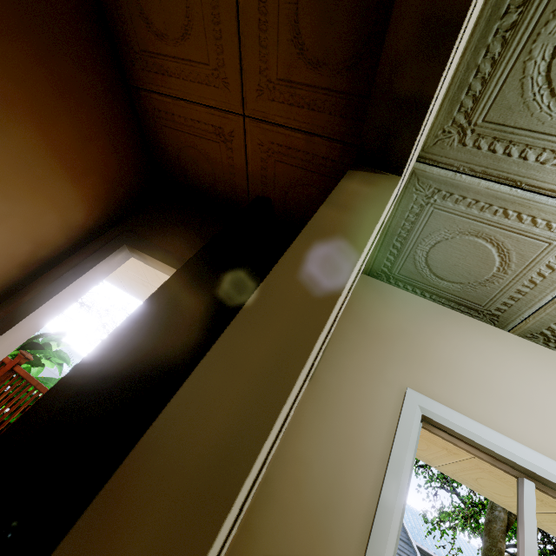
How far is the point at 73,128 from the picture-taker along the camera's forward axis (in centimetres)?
182

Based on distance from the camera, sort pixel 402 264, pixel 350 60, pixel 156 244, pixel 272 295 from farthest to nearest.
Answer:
pixel 156 244, pixel 402 264, pixel 350 60, pixel 272 295

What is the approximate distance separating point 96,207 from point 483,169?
2.53 meters

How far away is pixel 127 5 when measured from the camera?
162 cm

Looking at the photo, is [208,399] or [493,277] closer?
[208,399]

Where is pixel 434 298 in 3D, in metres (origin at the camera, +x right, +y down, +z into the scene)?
(1.09, 0.14, 1.94)

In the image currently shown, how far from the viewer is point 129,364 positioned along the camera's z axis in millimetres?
736

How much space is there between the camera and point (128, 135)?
2162mm

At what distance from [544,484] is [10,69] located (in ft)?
11.2

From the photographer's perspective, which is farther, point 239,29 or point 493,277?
point 493,277

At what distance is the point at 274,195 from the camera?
2023 millimetres

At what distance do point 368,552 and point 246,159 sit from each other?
86.2 inches

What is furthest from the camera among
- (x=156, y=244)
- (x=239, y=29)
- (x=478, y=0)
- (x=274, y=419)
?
(x=156, y=244)

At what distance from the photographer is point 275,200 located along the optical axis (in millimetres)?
2053

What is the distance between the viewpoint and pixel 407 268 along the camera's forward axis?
1.89 m

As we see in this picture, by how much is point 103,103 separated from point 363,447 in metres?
2.67

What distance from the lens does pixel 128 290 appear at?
553cm

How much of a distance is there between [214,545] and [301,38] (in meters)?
1.75

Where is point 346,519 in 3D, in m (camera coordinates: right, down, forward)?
(0.30, 1.05, 1.21)

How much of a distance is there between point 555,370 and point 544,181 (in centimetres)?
119

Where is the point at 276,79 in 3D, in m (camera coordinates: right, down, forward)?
(-0.01, -1.06, 1.48)

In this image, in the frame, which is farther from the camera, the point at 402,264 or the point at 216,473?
the point at 402,264

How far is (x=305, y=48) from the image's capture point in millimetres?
1324
